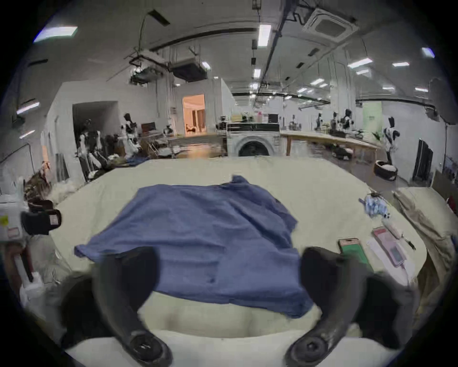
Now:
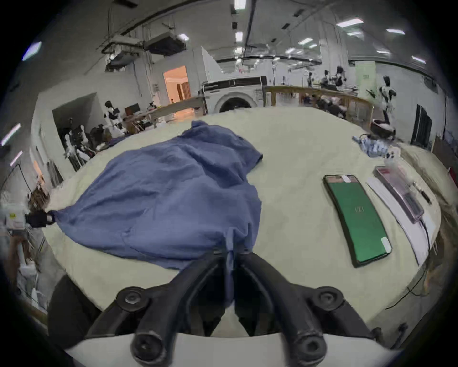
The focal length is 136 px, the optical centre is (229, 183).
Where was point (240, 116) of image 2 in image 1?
[263, 166]
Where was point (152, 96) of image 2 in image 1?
[169, 118]
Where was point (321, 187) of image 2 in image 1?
[337, 249]
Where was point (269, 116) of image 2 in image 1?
[292, 173]
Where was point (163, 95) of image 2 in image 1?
[180, 120]
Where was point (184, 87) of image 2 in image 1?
[199, 114]
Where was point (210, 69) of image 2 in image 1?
[226, 101]
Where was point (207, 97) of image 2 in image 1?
[228, 137]
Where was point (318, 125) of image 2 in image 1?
[332, 185]
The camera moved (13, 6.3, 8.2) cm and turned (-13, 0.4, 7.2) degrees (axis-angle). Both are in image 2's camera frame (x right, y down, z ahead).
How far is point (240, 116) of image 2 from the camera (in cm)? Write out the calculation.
In image 1: (263, 166)
Lens distortion: too large to triangulate
Estimated depth ≈ 66.2 cm
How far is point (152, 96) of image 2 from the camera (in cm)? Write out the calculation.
In image 1: (169, 118)
Lens distortion: too large to triangulate
Estimated depth ≈ 452.3 cm
